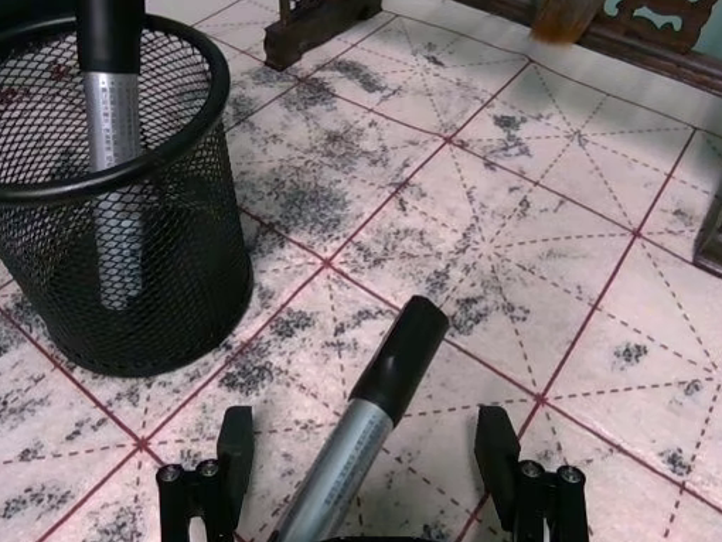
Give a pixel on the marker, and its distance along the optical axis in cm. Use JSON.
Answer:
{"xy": [388, 368], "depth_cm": 19.4}

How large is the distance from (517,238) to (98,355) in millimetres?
179

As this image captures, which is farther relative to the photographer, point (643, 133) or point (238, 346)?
point (643, 133)

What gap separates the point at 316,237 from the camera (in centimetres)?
25.1

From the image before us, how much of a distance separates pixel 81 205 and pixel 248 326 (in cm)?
9.4

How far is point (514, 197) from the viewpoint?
26.9cm

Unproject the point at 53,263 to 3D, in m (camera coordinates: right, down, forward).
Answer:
(-0.088, -0.002, 0.156)

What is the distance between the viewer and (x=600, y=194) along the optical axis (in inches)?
10.74

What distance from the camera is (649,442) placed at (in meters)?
0.198

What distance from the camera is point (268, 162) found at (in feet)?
0.923

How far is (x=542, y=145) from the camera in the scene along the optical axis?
0.965ft

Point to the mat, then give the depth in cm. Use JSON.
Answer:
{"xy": [569, 331], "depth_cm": 22.5}

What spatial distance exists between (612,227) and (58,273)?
0.749 feet

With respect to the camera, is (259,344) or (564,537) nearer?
(564,537)

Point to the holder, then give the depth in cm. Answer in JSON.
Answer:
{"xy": [173, 289], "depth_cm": 18.2}

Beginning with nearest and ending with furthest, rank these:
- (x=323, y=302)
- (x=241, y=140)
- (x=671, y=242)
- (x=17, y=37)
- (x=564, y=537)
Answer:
(x=564, y=537) < (x=17, y=37) < (x=323, y=302) < (x=671, y=242) < (x=241, y=140)

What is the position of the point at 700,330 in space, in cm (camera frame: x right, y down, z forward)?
(13.5, 2.4, 22.7)

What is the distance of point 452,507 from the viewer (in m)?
0.183

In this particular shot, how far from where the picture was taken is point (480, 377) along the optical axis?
212 mm

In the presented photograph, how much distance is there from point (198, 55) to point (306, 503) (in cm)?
14.4
